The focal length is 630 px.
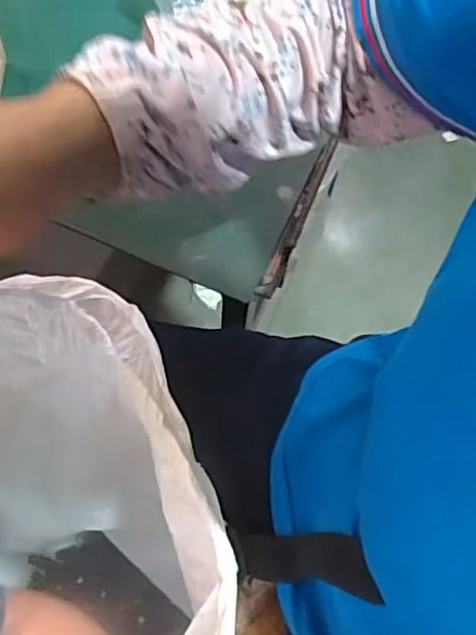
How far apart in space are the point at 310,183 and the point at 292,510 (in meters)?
0.27

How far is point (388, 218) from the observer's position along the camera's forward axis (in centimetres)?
148.9

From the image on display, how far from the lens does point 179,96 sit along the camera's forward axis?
0.27 m

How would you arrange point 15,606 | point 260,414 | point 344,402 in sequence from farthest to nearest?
point 260,414 > point 344,402 > point 15,606

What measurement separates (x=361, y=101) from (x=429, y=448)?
18.7 cm

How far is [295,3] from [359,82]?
0.180 ft

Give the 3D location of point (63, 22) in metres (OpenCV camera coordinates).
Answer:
(-0.177, -0.297, 0.626)

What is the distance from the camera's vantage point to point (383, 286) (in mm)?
1604

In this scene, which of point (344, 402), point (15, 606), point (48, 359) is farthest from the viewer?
point (48, 359)

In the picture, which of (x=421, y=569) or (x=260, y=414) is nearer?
(x=421, y=569)

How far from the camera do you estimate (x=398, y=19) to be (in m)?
0.30

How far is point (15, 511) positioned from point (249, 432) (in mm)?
345

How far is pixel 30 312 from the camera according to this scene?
462 mm

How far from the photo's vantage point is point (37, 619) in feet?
0.80

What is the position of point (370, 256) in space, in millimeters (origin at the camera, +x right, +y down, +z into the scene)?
(311, -145, 1534)

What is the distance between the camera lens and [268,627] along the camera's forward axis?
547 millimetres

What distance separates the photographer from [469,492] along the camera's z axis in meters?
0.28

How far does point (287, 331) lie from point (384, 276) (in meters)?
0.28

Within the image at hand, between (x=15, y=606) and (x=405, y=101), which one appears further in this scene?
(x=405, y=101)

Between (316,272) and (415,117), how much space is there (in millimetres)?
1159

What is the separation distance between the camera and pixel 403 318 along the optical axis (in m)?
1.68

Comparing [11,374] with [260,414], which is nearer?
[11,374]

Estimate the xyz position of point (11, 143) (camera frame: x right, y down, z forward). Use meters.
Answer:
(-0.085, -0.065, 0.231)
